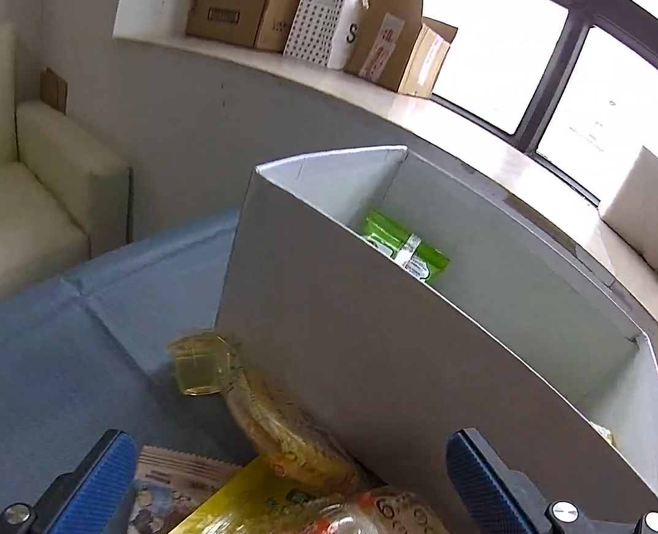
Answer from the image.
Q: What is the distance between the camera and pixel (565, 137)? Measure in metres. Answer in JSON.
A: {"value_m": 0.73}
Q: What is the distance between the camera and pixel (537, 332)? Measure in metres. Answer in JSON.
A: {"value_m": 0.30}
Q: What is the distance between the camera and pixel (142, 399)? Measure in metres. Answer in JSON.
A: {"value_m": 0.19}
